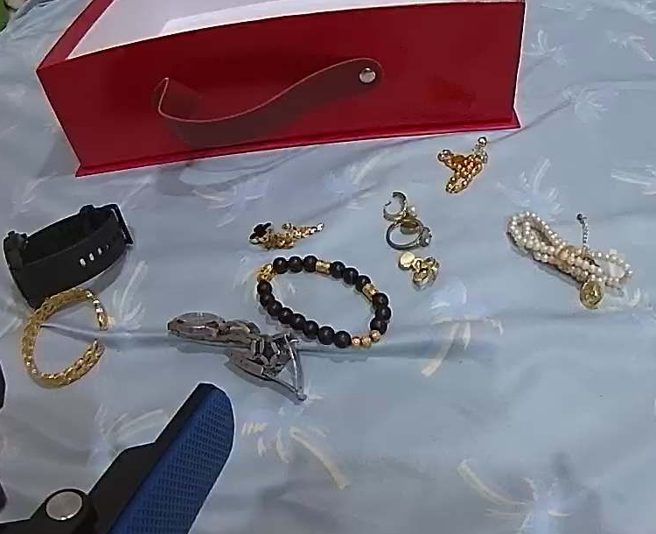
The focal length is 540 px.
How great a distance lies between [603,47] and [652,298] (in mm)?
270

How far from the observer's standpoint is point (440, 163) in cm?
32.7

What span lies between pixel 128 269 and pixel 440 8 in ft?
0.78

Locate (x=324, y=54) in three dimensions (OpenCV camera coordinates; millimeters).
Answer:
(-6, -126, 309)

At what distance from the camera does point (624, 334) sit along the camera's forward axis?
0.748 ft

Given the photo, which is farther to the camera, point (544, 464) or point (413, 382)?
point (413, 382)

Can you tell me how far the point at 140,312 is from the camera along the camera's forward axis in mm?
288

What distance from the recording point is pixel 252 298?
0.28m

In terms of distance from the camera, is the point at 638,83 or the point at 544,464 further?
the point at 638,83

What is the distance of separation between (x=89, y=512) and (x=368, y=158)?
291mm

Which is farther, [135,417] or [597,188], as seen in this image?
[597,188]

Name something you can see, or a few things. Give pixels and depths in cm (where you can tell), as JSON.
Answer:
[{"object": "gold bangle", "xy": [63, 334]}, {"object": "black watch", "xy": [67, 249]}, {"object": "black bead bracelet", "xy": [328, 304]}, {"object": "pearl bracelet", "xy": [568, 251]}, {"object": "silver watch", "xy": [240, 343], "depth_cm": 26.2}]

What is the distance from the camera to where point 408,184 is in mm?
318

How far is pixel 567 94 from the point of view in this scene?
35.4 cm

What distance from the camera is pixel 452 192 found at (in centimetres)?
30.8

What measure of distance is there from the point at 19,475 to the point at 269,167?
241 mm

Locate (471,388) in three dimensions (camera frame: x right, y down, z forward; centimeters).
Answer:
(6.1, 5.4, 22.9)

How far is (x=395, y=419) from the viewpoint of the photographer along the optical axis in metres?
0.23
